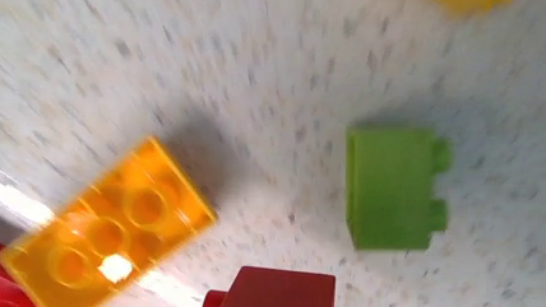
To be horizontally centred in the wrist-camera photo, does the orange-yellow brick at <143, 208> need to move right or left? Answer: Right.
Is the orange-yellow brick at <143, 208> under 5 cm across? Answer: Yep.
